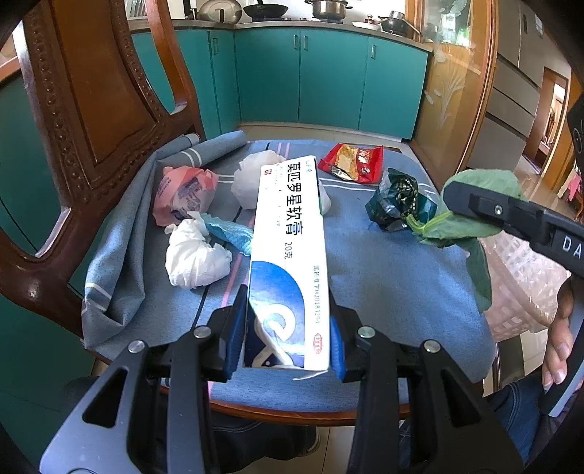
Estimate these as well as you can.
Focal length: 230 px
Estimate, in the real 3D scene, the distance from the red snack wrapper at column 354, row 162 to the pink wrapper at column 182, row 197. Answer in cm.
23.0
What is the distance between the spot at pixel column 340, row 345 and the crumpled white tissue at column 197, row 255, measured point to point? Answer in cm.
13.8
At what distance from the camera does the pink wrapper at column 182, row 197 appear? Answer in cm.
23.0
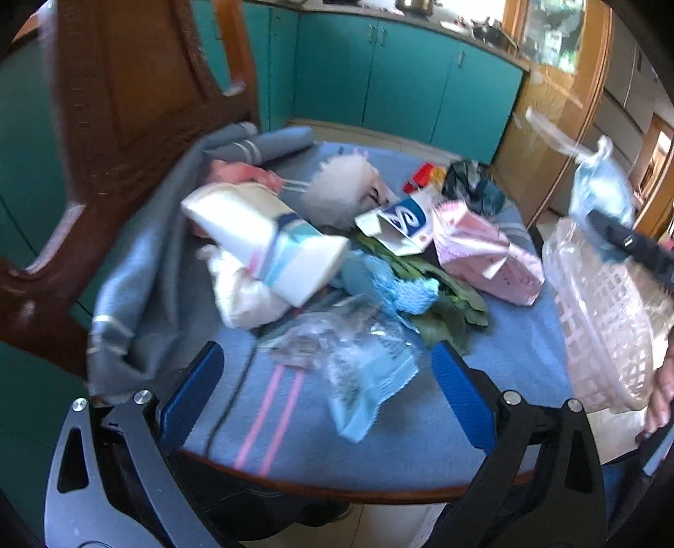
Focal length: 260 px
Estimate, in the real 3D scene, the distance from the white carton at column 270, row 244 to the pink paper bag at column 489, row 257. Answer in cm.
13.5
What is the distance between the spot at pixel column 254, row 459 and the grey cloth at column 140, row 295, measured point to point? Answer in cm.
11.6
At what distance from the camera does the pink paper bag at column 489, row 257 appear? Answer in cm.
14.3
